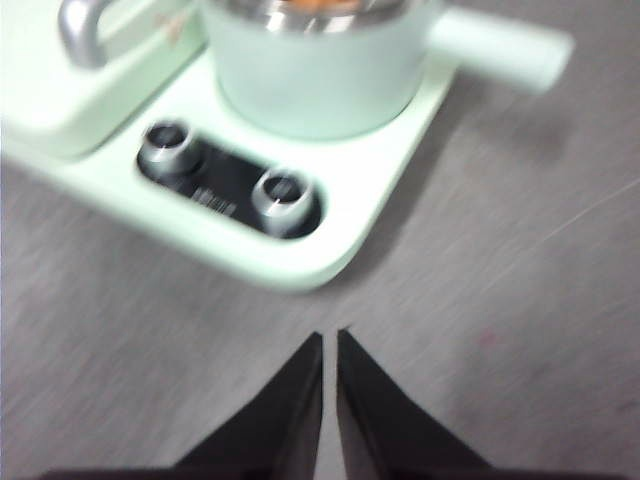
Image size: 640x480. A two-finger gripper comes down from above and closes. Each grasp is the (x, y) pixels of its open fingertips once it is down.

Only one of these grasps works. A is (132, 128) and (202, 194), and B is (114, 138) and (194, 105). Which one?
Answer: A

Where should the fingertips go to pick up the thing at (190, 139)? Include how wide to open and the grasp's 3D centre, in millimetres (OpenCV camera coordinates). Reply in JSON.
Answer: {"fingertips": [[147, 120], [201, 193]], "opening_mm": 77, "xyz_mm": [-102, -55, 298]}

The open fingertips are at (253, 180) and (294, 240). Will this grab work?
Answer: Yes

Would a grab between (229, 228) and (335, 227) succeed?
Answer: No

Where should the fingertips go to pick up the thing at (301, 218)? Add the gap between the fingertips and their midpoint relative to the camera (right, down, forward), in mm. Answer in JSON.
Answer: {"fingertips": [[241, 209], [328, 200]], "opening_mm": 54, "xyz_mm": [-27, -21, 280]}

